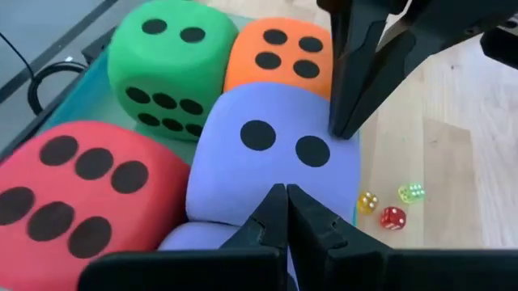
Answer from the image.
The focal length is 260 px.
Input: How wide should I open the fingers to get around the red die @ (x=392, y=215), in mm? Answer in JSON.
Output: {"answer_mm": 17}
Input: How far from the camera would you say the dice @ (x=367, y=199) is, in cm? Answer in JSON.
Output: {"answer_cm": 19.9}
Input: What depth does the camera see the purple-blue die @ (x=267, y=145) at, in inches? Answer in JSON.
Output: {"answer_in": 4.3}
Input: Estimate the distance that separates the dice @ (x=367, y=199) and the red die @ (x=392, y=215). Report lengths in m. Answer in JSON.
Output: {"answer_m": 0.020}
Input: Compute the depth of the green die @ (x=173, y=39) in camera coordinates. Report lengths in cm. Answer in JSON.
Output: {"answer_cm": 14.3}
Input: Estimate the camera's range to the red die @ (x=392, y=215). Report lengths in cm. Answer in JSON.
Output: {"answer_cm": 19.1}
